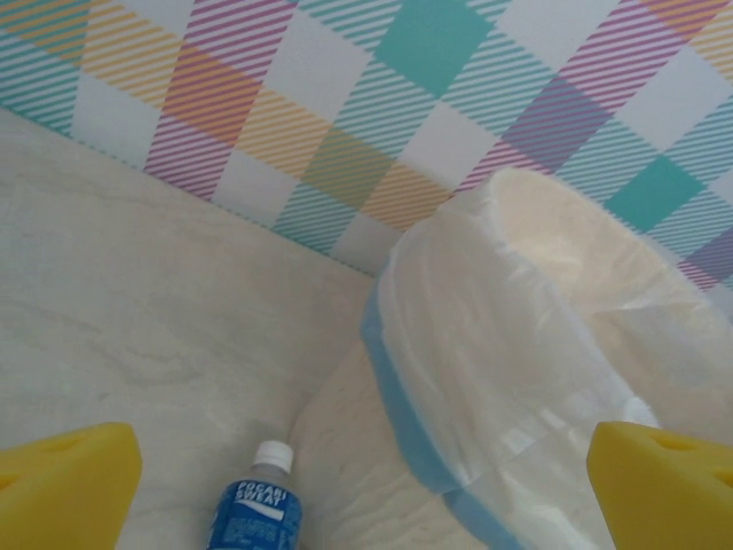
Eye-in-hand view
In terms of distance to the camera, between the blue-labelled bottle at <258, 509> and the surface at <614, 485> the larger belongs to the blue-labelled bottle at <258, 509>.
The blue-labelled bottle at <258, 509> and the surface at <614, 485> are 285 mm apart.
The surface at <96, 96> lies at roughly 501 mm from the camera.
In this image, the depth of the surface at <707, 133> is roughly 511 mm.
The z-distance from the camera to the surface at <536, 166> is 547 mm.
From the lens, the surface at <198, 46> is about 463 mm away.
